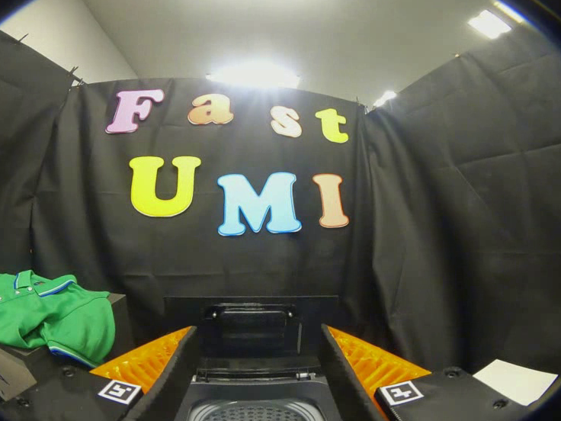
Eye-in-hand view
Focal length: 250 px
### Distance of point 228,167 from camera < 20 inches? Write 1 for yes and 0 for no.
0

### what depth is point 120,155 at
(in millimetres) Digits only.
1005

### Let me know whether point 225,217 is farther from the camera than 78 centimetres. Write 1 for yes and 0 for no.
1

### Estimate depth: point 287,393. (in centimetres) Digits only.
40.2

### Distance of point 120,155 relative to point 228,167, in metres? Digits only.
0.543

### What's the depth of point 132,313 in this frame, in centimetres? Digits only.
86.3

